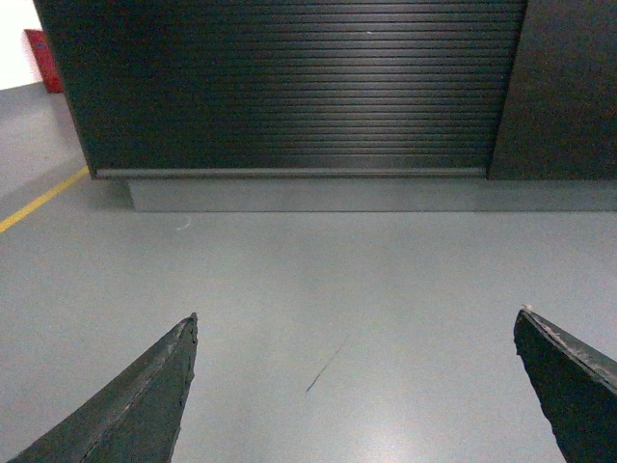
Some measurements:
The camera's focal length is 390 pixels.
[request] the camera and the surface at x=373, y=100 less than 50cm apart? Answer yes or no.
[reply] No.
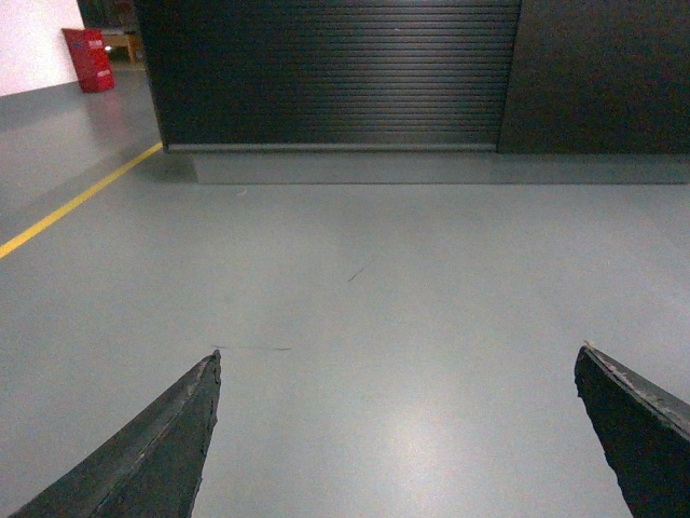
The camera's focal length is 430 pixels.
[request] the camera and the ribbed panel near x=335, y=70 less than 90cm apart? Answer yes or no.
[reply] No.
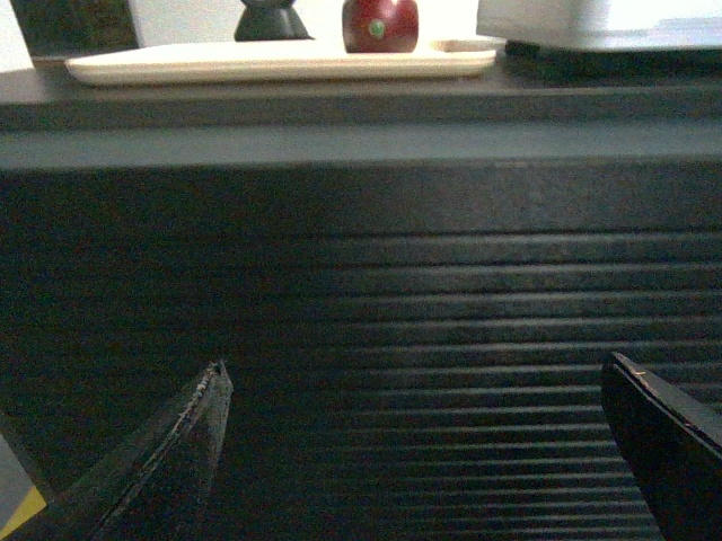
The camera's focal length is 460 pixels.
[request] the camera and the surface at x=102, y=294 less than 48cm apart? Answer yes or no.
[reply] Yes.
